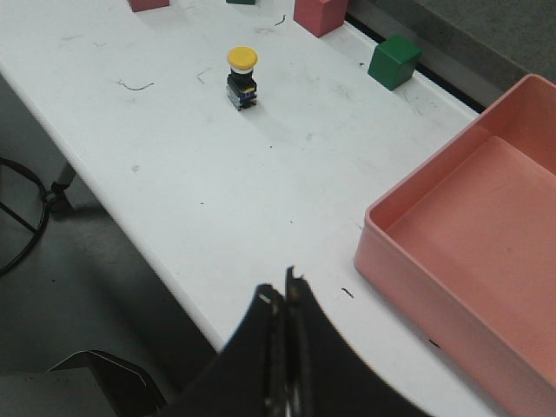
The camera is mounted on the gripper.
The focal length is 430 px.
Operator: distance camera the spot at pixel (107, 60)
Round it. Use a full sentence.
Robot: Seen from the camera, the spot at pixel (107, 60) lies at a depth of 24 in.
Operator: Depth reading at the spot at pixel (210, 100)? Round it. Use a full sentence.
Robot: The spot at pixel (210, 100) has a depth from the camera of 23 in.
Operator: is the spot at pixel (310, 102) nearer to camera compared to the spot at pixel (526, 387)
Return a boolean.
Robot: False
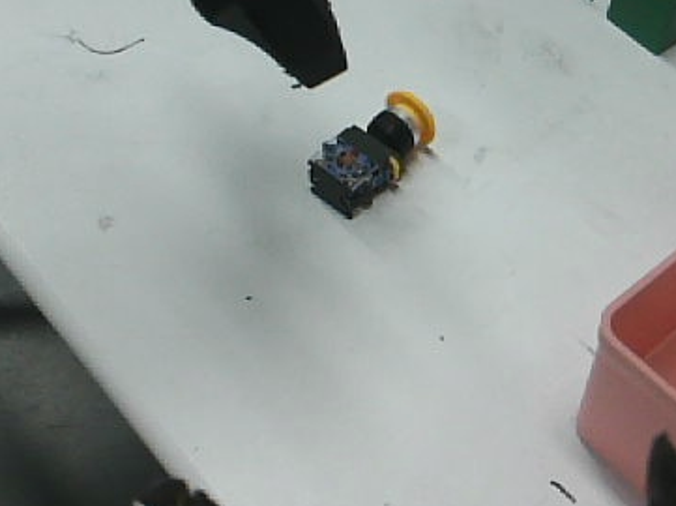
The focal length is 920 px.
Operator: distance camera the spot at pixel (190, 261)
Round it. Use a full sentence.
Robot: Seen from the camera, the spot at pixel (190, 261) lies at a depth of 20 in.
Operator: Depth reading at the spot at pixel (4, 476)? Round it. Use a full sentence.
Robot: The spot at pixel (4, 476) has a depth from the camera of 50 in.
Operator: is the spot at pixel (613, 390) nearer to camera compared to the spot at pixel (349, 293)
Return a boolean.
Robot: True
